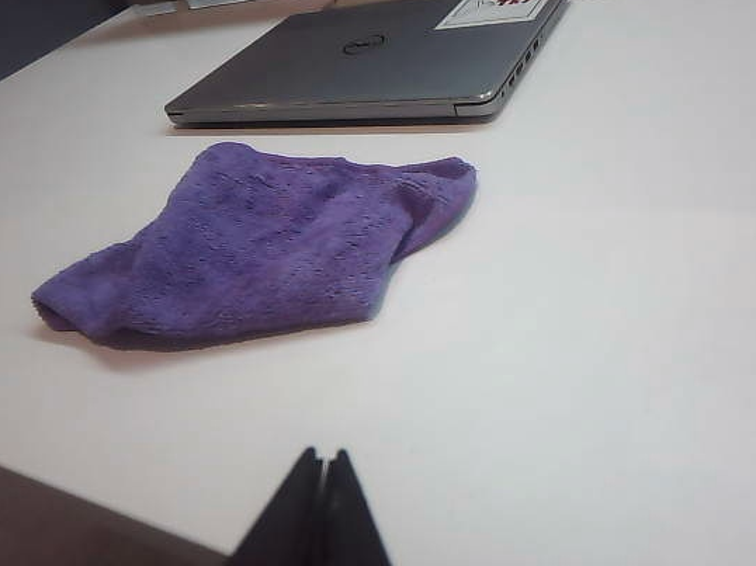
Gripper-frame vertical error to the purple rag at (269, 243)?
down: 12.0 centimeters
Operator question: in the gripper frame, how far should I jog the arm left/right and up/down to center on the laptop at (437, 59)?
right: 4.0 centimeters, down: 7.0 centimeters
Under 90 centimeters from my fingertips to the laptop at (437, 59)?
yes
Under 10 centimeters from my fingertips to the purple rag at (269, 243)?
no
